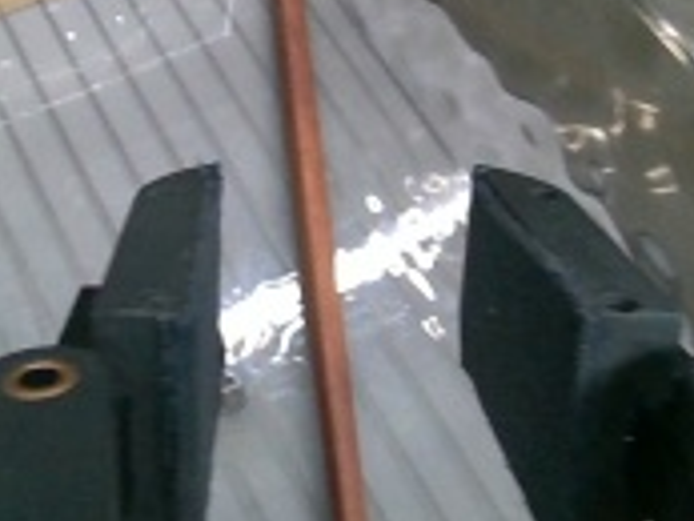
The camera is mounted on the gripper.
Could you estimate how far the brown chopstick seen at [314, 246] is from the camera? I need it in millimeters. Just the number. 190
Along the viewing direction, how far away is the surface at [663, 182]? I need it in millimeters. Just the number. 156
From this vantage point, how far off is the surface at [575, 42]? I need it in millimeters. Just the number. 159
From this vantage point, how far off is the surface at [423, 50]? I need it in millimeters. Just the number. 202
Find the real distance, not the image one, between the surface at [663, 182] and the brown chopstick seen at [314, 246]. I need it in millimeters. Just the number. 71
